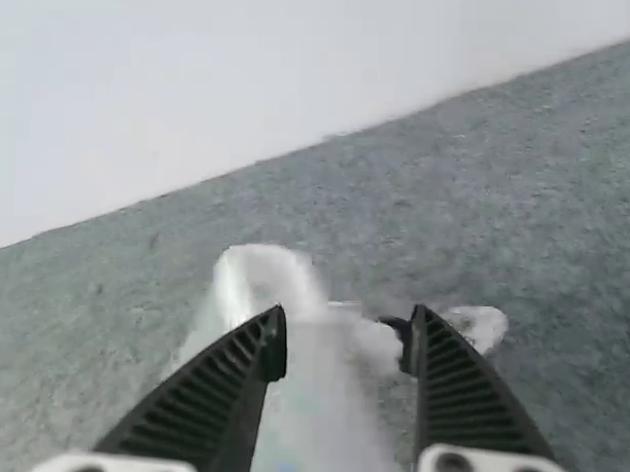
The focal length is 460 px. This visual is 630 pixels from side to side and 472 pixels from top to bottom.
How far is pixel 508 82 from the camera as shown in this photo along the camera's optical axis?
38.5cm

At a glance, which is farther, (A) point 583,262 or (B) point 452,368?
(A) point 583,262

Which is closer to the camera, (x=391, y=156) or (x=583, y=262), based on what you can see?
(x=583, y=262)

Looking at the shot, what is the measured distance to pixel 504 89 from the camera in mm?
379

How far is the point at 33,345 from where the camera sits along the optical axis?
0.37 metres

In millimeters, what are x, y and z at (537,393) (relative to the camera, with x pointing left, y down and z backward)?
(-115, 81, -240)

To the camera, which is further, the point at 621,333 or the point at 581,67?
the point at 581,67

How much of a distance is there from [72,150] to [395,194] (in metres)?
0.29

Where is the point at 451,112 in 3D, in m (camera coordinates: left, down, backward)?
(-0.113, -0.102, -0.381)

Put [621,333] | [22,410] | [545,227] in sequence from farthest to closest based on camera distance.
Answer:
1. [22,410]
2. [545,227]
3. [621,333]

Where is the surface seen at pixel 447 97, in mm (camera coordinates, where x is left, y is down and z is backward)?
(-116, -122, -405)

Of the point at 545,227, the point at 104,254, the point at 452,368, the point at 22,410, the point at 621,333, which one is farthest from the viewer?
the point at 104,254

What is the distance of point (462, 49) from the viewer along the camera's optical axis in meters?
0.37

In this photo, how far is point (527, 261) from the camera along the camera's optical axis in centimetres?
28.3

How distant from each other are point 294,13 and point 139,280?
0.784 ft

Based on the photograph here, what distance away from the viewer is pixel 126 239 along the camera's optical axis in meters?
0.41

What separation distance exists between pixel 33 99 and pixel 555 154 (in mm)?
401

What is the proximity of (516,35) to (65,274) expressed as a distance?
426 millimetres

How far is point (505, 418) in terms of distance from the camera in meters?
0.09

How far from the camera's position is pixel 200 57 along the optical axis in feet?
1.18

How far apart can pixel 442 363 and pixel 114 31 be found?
0.34 meters

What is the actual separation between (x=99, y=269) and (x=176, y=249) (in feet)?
0.24

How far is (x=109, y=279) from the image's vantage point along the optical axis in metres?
0.39
